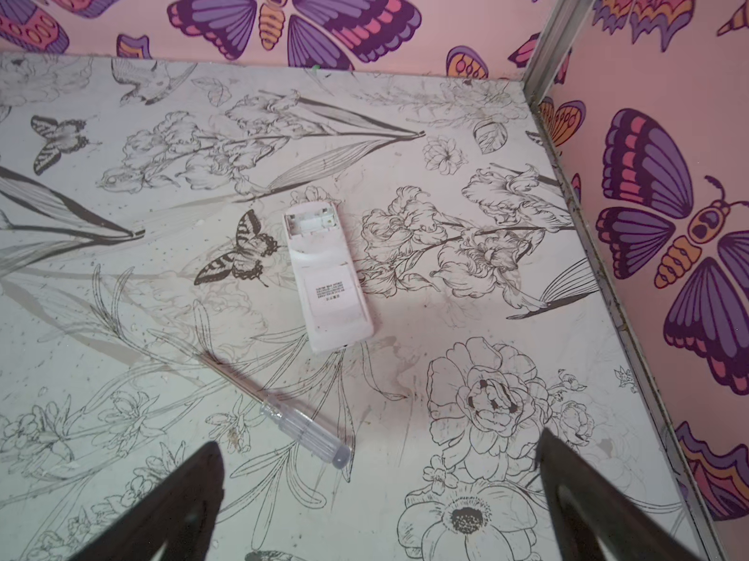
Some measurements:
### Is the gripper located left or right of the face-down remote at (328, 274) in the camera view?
right

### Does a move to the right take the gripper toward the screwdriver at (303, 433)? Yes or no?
no

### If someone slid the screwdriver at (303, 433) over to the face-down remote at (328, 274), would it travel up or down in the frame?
up

